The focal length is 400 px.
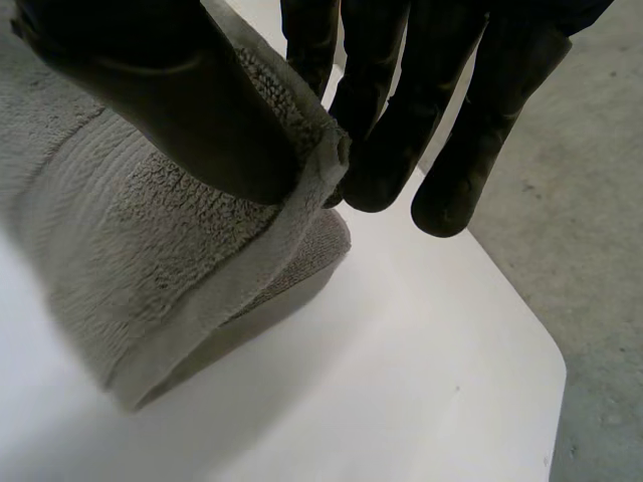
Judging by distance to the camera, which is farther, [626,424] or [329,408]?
[626,424]

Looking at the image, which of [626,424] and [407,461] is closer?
[407,461]

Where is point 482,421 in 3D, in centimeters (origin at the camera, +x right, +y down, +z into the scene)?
(17.0, 19.0, 40.6)

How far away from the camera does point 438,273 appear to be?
1.672ft

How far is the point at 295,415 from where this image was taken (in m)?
0.292

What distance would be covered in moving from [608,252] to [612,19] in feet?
0.945

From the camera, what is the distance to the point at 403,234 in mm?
512

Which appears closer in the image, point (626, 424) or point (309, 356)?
point (309, 356)

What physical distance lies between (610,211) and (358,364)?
41.1 cm

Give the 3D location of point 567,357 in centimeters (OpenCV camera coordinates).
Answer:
(37.4, 18.1, 58.9)

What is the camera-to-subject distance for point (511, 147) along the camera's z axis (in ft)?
1.845

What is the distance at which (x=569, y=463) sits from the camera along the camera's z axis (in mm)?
622

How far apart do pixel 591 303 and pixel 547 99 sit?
0.950 ft

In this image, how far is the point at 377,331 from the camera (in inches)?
15.22

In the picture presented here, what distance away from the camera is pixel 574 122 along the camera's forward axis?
1.682 ft

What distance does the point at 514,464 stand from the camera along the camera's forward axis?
1.332ft

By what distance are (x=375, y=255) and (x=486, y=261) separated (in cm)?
23.4
